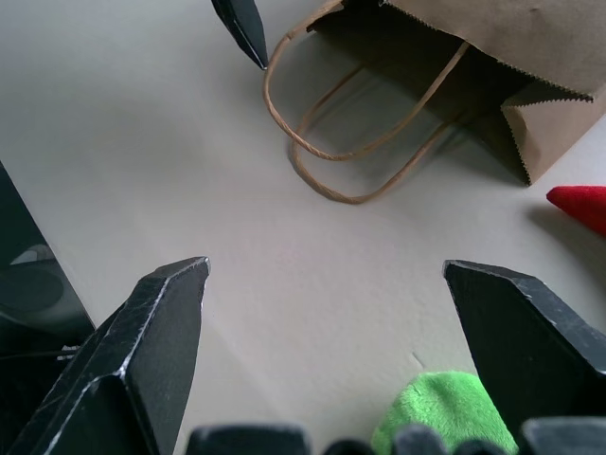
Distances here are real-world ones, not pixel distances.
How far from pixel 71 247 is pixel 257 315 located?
0.120 meters

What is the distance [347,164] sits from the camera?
24.5 centimetres

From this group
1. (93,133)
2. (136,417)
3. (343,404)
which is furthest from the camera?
(93,133)

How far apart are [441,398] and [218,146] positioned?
0.192 m

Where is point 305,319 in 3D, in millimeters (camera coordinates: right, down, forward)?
(4, 49, 198)

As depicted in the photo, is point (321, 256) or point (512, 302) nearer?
point (512, 302)

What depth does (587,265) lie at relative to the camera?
0.205 metres

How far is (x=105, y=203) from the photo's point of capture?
0.757 ft

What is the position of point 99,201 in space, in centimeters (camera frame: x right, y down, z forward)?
(-12.3, -1.6, 23.1)

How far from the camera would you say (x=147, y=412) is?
62 mm

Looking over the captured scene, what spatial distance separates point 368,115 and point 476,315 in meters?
0.198

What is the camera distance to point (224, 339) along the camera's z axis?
0.638 ft

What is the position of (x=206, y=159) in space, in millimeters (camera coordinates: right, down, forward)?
(-59, -44, 243)

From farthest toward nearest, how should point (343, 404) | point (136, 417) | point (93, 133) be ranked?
point (93, 133) > point (343, 404) > point (136, 417)

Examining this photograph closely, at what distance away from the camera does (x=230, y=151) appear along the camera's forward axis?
0.245 metres

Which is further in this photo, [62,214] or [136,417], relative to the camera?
[62,214]

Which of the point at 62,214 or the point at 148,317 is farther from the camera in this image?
the point at 62,214

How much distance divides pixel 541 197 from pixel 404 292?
0.105 metres

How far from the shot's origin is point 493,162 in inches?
9.31

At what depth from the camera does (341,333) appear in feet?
0.641

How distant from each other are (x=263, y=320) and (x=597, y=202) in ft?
0.629

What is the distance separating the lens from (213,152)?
0.804ft

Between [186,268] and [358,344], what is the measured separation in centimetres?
13.0
